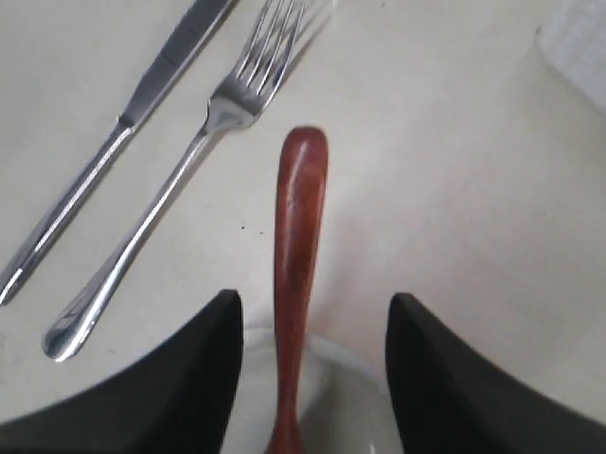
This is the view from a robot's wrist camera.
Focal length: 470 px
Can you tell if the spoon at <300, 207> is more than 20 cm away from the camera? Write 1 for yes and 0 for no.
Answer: 0
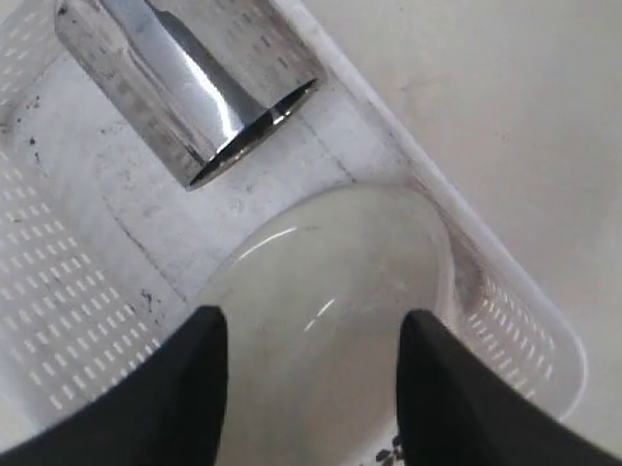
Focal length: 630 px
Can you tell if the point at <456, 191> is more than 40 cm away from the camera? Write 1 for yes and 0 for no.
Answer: 0
